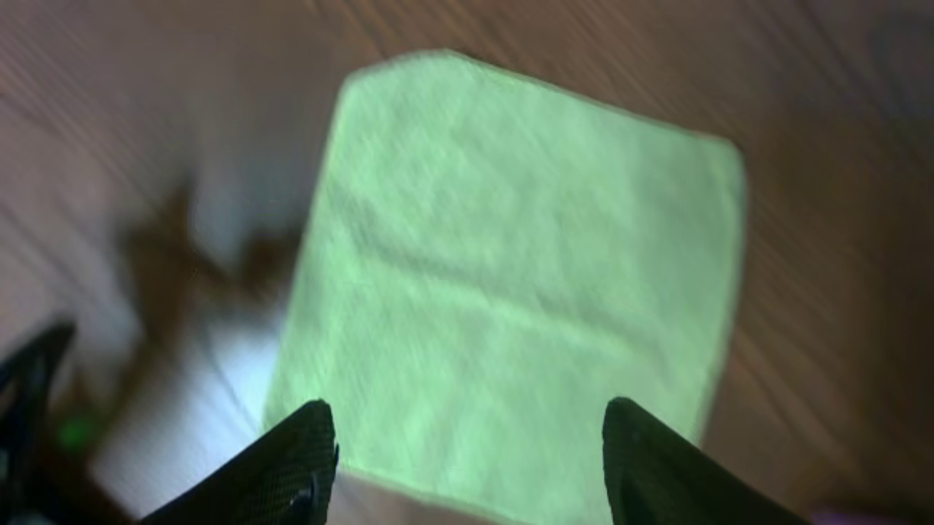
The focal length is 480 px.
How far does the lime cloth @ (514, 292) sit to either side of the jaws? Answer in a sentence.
Measured left/right from the fingertips, the lime cloth @ (514, 292) sits 3.5cm right.
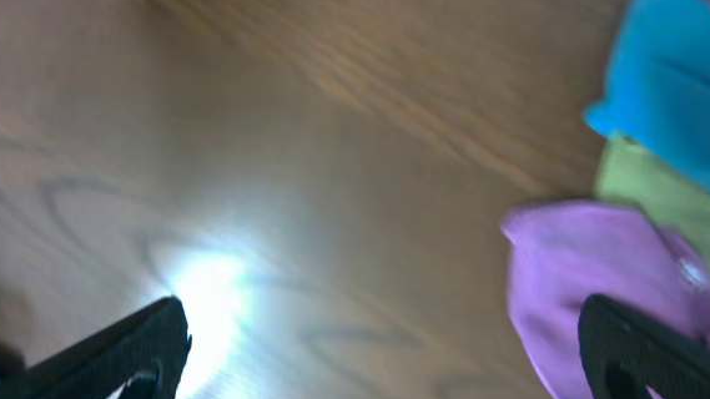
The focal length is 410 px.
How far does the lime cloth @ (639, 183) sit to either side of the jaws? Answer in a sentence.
Measured left/right from the fingertips, the lime cloth @ (639, 183) sits 25.0cm right.
